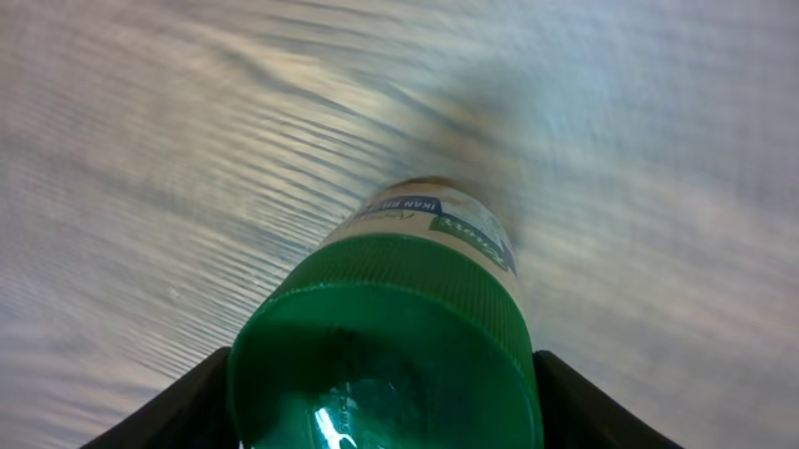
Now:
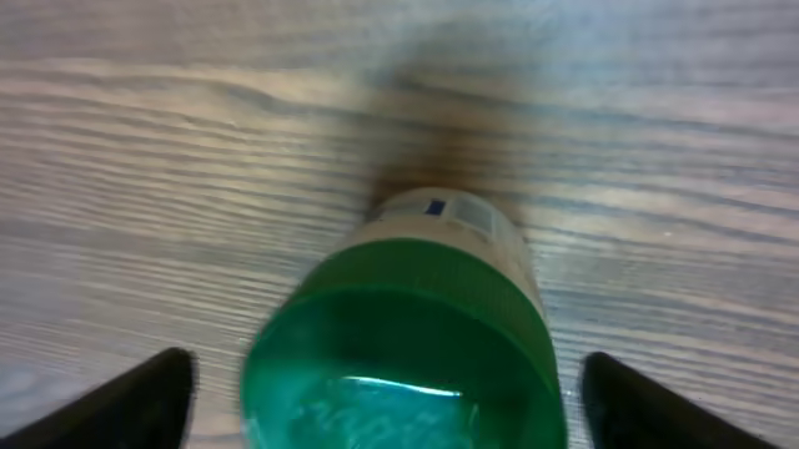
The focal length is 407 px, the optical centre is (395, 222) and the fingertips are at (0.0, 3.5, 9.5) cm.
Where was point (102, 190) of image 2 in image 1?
[73, 114]
